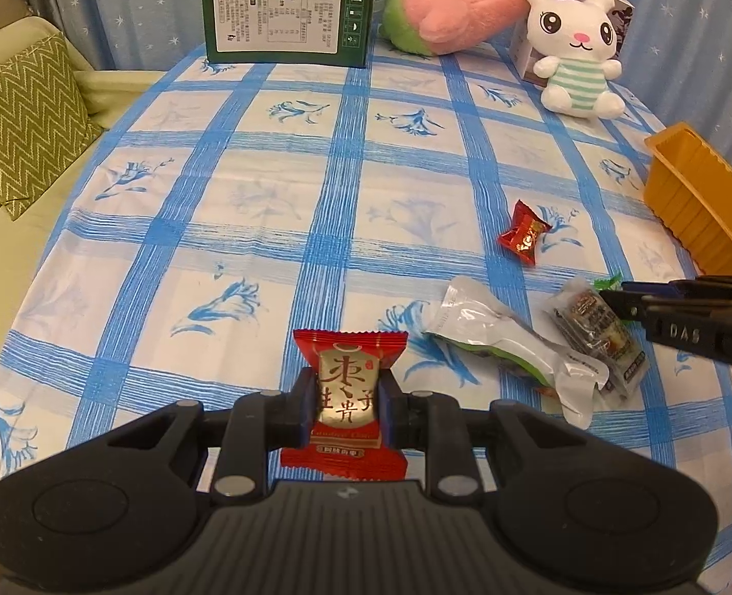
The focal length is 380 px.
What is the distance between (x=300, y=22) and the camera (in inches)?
13.82

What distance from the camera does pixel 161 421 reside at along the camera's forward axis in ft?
0.266

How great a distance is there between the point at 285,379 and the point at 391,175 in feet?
0.593

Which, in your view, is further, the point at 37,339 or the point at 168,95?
the point at 168,95

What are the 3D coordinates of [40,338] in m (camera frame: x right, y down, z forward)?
(-0.211, 0.029, 0.180)

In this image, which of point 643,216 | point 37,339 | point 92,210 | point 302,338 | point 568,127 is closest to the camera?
point 302,338

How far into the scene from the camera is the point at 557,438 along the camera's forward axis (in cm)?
7.8

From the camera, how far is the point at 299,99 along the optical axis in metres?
0.343

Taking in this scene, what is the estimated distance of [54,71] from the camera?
1.979ft

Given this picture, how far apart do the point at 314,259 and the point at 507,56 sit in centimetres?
53.5

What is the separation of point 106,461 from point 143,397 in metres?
0.141

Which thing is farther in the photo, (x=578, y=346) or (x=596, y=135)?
(x=596, y=135)

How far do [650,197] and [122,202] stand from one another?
0.495m

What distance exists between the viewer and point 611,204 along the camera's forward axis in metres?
0.314

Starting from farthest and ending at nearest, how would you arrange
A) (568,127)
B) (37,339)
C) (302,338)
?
(568,127) > (37,339) > (302,338)

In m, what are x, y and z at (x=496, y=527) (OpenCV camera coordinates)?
(0.022, 0.038, 0.052)

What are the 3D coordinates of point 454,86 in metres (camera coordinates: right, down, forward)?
(0.109, -0.251, 0.400)

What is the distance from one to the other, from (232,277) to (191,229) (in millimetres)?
54

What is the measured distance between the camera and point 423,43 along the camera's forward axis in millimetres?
412

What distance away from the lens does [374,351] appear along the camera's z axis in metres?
0.149

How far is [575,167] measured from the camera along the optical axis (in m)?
0.336

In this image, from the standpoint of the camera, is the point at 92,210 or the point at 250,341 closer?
the point at 250,341

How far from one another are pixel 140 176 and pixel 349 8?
290mm
